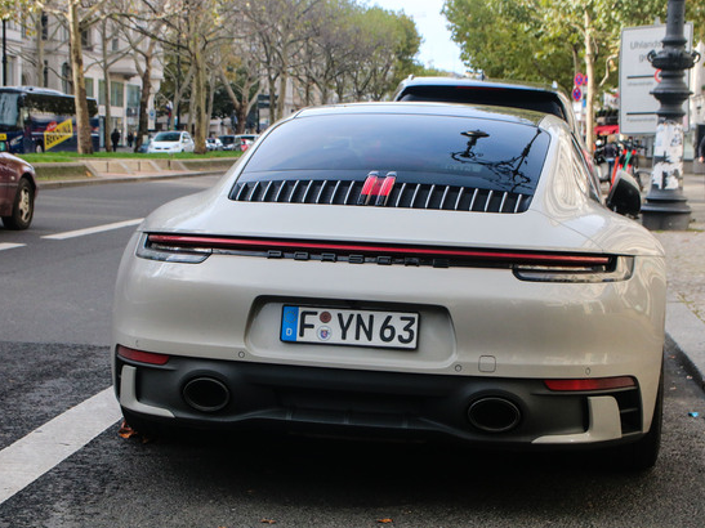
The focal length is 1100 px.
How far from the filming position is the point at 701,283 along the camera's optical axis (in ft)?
31.4

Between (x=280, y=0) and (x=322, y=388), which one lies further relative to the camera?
(x=280, y=0)

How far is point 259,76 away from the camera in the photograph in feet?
235

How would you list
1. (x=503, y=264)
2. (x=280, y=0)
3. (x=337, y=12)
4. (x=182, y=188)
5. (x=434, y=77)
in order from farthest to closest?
(x=337, y=12)
(x=280, y=0)
(x=182, y=188)
(x=434, y=77)
(x=503, y=264)

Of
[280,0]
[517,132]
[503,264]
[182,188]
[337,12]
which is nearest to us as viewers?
[503,264]

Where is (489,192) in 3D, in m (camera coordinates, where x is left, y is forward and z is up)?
(-0.49, 3.91, 0.25)

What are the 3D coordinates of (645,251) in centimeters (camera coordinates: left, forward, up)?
(-104, 391, 4)

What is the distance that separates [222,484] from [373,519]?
2.08ft

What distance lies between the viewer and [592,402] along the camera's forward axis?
11.8 feet

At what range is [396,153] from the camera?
430cm

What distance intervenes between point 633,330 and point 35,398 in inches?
116

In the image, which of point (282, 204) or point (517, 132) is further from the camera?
point (517, 132)

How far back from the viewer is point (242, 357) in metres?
3.59

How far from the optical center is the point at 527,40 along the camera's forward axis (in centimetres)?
5745

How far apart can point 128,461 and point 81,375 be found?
1681 millimetres

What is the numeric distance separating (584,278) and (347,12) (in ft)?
225

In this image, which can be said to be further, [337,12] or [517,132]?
[337,12]

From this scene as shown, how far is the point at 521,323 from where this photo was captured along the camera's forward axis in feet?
11.4

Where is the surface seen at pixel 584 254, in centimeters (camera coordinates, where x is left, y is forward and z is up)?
(-76, 360, 3)

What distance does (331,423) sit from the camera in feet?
11.8

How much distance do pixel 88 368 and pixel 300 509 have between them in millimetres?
2589

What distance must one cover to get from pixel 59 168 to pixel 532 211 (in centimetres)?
2399

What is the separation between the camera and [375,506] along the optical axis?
12.4 feet
